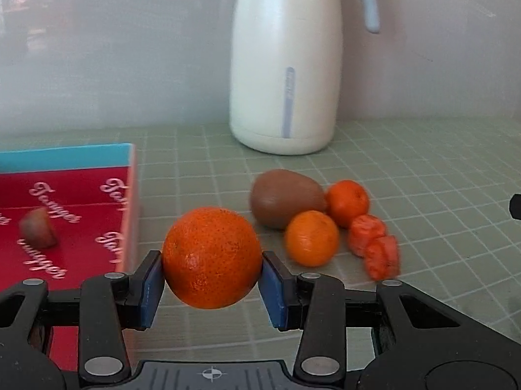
Prompt: How wide must the gripper open to fit around the orange at (211, 247) in cm?
Response: 3.5 cm

Prompt: Taking depth into account, what's the distance between the orange at (211, 247) and the jug at (285, 78) in cm?
Response: 28.2 cm

Prompt: Work out whether the orange at (211, 247) or the jug at (285, 78) is the more distant one.
Response: The jug

